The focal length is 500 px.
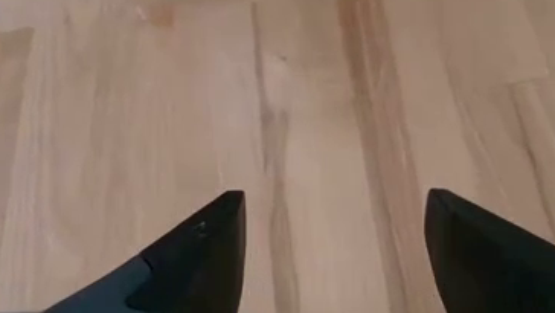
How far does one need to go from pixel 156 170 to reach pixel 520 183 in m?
0.168

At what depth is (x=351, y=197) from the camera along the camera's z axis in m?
0.221

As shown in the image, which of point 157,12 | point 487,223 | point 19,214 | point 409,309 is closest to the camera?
point 487,223

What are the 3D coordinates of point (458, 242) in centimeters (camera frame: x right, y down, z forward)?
(3.3, 1.6, 9.0)

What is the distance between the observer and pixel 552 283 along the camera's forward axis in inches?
2.56

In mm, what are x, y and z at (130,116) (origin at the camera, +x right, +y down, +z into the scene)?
(-78, -21, 264)

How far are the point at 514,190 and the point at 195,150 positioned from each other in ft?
0.484

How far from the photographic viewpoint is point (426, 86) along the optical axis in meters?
0.233

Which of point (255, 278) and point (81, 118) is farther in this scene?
point (81, 118)

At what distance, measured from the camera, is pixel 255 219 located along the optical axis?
0.227m

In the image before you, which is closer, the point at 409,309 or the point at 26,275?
the point at 409,309

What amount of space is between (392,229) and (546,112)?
87 millimetres

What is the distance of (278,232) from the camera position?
0.222 metres

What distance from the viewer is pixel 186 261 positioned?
7.4cm

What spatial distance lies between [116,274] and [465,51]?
21.2 cm

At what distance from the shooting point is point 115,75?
276mm

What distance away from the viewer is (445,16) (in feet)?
0.804

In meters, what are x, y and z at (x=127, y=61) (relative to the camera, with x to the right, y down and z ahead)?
(-0.084, -0.053, 0.278)

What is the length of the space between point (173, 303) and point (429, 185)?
0.562 ft

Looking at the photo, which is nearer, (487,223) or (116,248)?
(487,223)

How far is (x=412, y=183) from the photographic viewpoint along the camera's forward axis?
0.217 m

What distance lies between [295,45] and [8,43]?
0.180 m

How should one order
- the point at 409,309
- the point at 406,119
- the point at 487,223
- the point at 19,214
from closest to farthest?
the point at 487,223 → the point at 409,309 → the point at 406,119 → the point at 19,214
